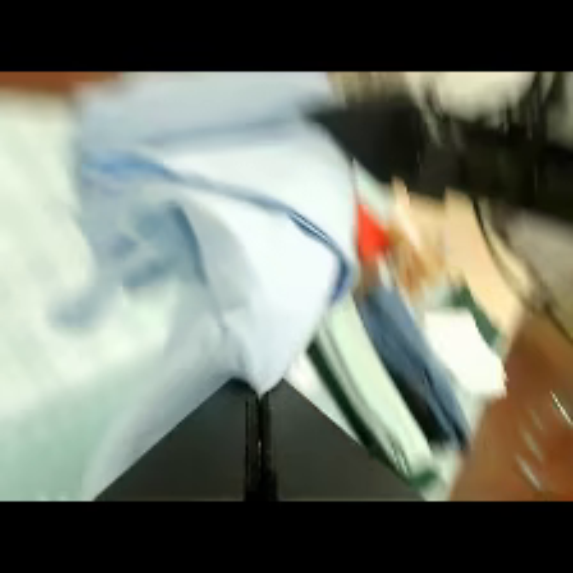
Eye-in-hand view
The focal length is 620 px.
From where this photo was taken, how far away is the spot at pixel 423,454? Roughly is fine.
Answer: About 1088 mm.
At what distance from the camera does the spot at pixel 397,280 appear? Roughly is fine.
Answer: About 1506 mm.
Identify whichever of the spot at pixel 29,246 and the spot at pixel 425,469 lies farther from the camera.
Answer: The spot at pixel 425,469.
Between the spot at pixel 456,361 and the spot at pixel 93,328, what's closest to the camera?
Answer: The spot at pixel 93,328.
